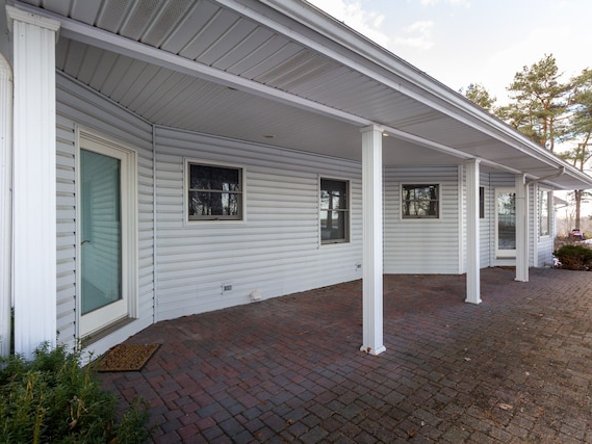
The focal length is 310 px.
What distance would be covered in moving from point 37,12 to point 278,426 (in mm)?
2763

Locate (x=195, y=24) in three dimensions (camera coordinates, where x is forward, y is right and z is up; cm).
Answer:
(179, -57, 112)

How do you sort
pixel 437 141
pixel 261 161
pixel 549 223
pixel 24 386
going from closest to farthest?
pixel 24 386
pixel 437 141
pixel 261 161
pixel 549 223

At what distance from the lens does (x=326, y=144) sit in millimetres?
5273

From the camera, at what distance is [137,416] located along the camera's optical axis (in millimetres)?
1373

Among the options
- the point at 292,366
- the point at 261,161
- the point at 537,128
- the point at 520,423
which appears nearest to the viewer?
the point at 520,423

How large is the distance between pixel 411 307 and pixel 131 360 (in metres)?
3.88

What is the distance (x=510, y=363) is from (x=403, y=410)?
59.5 inches

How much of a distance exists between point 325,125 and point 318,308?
275cm

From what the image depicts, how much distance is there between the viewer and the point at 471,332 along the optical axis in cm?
387

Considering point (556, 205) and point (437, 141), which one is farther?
point (556, 205)

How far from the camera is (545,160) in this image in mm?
5804

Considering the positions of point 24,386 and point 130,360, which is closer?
point 24,386

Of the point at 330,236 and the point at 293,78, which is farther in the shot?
the point at 330,236

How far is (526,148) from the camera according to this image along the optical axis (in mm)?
4961

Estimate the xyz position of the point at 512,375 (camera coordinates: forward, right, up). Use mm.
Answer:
(2795, 1962, -1394)

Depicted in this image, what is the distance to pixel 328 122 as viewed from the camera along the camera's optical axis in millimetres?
3946

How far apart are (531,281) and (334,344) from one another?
597 cm

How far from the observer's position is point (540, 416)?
2.22 m

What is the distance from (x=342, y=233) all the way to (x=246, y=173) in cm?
271

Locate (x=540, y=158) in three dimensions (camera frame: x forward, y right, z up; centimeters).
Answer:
(560, 445, 116)

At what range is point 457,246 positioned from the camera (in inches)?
300

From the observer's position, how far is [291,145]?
5413 mm
